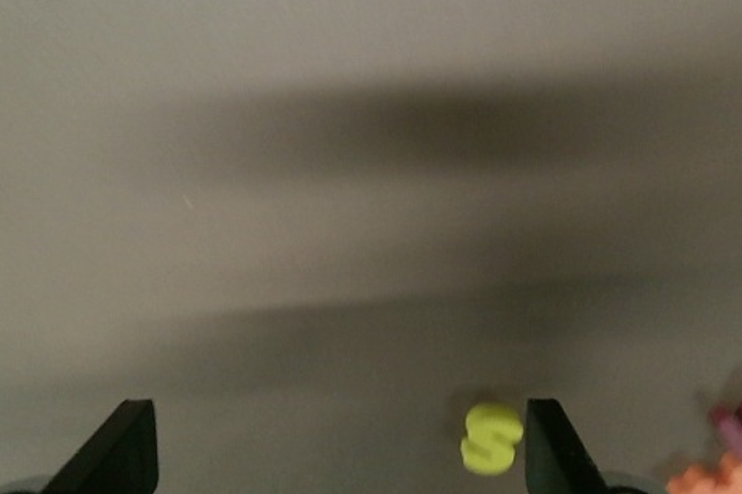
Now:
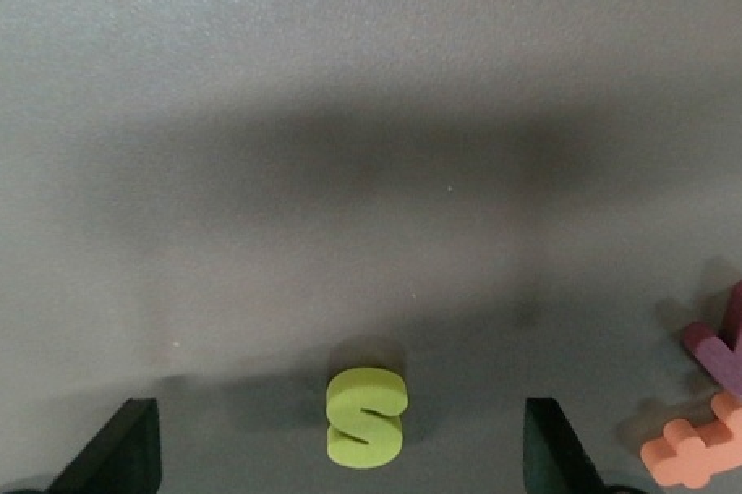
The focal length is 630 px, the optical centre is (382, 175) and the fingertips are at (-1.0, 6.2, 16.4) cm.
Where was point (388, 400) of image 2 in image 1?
[510, 431]
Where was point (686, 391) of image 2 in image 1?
[707, 448]
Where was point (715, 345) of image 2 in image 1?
[733, 423]
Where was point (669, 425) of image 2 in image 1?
[690, 468]
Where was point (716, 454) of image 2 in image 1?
[720, 493]
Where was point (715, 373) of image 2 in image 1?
[730, 440]
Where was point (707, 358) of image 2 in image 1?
[726, 430]
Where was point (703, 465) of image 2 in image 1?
out of view
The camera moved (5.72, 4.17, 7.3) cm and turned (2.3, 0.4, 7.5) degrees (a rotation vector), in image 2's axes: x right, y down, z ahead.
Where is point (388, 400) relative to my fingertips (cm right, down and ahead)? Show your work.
Same point in image 1: (510, 431)
Lens distortion: small
Corrected for the turn = (510, 431) rotated by (-2.3, -0.4, -7.5) degrees = (542, 441)
Shift in x = 542 - 388 = 154 px
Pixels from centre = 542 - 382 = 160 px
Depth = (focal length * move right - pixels from centre * move ahead) / shift = (630 * 5.72 - 160 * 7.3) / 154 = (3603.6 - 1168) / 154 = 2435.6 / 154 = 15.8 cm
Right of the camera = (x - centre x) * depth / focal length = (388 - 382) * 15.8 / 630 = 0.2 cm
Down from the camera = (y - centre y) * depth / focal length = (400 - 175) * 15.8 / 630 = 5.6 cm
Offset = (right, down, depth) - fingertips = (0.2, 5.6, 15.8) - (-1.0, 6.2, 16.4) = (1.2, -0.6, -0.6) cm
If I closed now, would that point be between the fingertips? yes
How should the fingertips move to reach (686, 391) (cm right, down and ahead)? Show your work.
Same point in image 1: (707, 448)
Lens distortion: small
Corrected for the turn = (707, 448) rotated by (-2.3, -0.4, -7.5) degrees = (742, 432)
Shift in x = 742 - 686 = 56 px
Pixels from centre = 742 - 382 = 360 px
Depth = (focal length * move right - pixels from centre * move ahead) / shift = (630 * 5.72 - 360 * 7.3) / 56 = (3603.6 - 2628) / 56 = 975.6 / 56 = 17.4 cm
Right of the camera = (x - centre x) * depth / focal length = (686 - 382) * 17.4 / 630 = 8.4 cm
Down from the camera = (y - centre y) * depth / focal length = (391 - 175) * 17.4 / 630 = 6.0 cm
Offset = (right, down, depth) - fingertips = (8.4, 6.0, 17.4) - (-1.0, 6.2, 16.4) = (9.4, -0.2, 1.0) cm
If I closed now, would that point be between the fingertips? no
